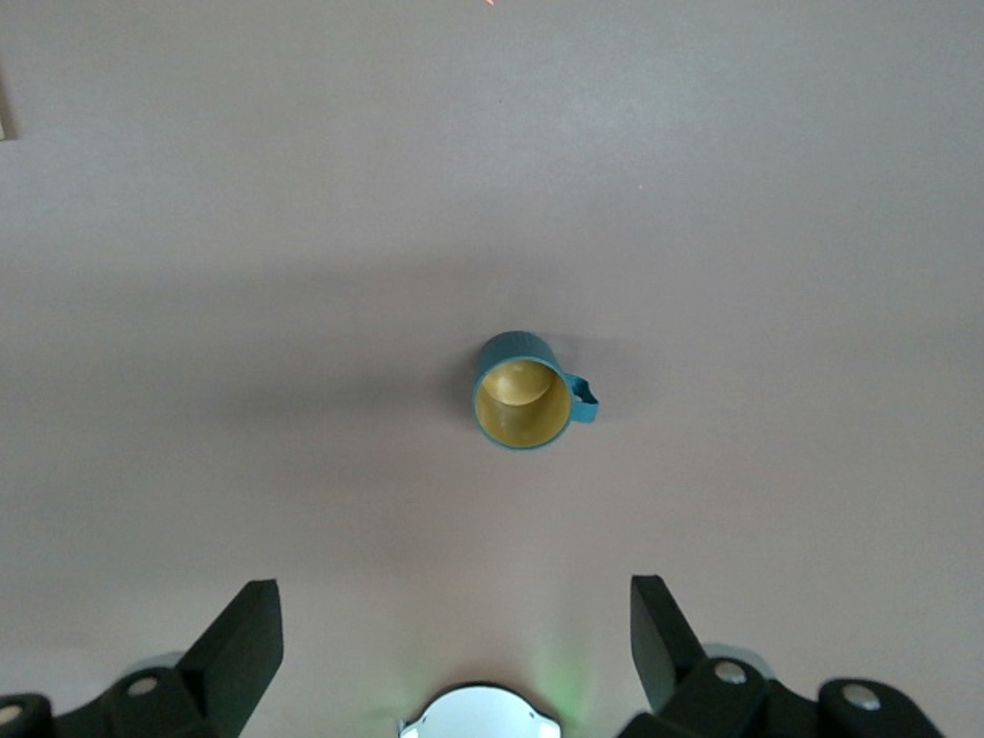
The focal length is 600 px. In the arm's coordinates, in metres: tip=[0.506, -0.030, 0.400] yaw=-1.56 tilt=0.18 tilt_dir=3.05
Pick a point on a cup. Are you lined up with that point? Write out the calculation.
Cup: at (525, 398)
Going straight down, the gripper lands at: (486, 308)
Gap right in the picture: about 0.035 m
Gap up in the picture: about -0.087 m
Picture right, in the arm's axes = (cos(yaw), sin(yaw)) = (cos(-1.56), sin(-1.56)) = (0.011, -1.000)
Picture up, in the arm's axes = (-sin(yaw), cos(yaw)) = (1.000, 0.011)
Move = gap right * picture right + gap up * picture up = 0.035 * (0.011, -1.000) + (-0.087) * (1.000, 0.011) = (-0.087, -0.036) m
Target = tip + move = (0.506, -0.030) + (-0.087, -0.036) = (0.419, -0.066) m
Length of the move = sqrt((-0.087)^2 + (-0.036)^2) = 0.094 m
Lined up (within 0.02 m)? 0.094 >= 0.02, so no
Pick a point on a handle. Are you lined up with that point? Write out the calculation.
Handle: at (586, 403)
Going straight down, the gripper lands at: (486, 308)
Gap right in the picture: about 0.084 m
Gap up in the picture: about -0.068 m
Picture right, in the arm's axes = (cos(yaw), sin(yaw)) = (cos(-1.56), sin(-1.56)) = (0.011, -1.000)
Picture up, in the arm's axes = (-sin(yaw), cos(yaw)) = (1.000, 0.011)
Move = gap right * picture right + gap up * picture up = 0.084 * (0.011, -1.000) + (-0.068) * (1.000, 0.011) = (-0.067, -0.085) m
Target = tip + move = (0.506, -0.030) + (-0.067, -0.085) = (0.439, -0.115) m
Length of the move = sqrt((-0.067)^2 + (-0.085)^2) = 0.108 m
Lined up (within 0.02 m)? 0.108 >= 0.02, so no
